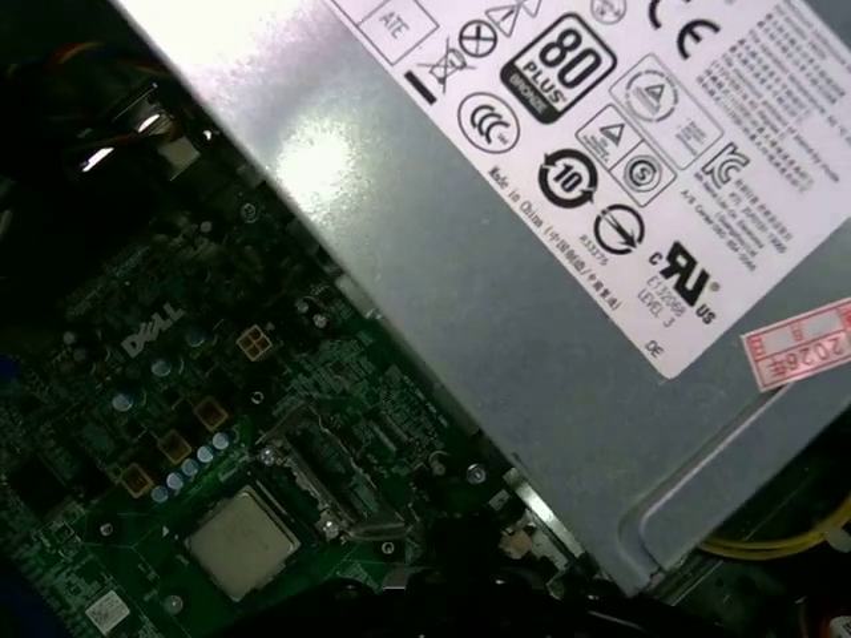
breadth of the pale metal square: 33 mm
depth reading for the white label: 60 mm
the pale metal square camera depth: 193 mm
